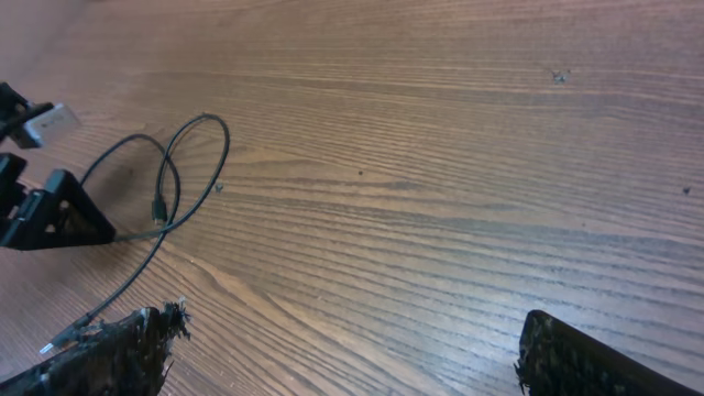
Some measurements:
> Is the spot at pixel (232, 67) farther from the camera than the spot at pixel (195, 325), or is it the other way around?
the spot at pixel (232, 67)
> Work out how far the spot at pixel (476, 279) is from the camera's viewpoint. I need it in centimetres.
about 23.0 cm
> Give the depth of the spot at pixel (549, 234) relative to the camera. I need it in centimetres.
about 22.7 cm
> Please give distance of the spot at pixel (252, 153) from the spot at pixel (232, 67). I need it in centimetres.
about 15.4 cm
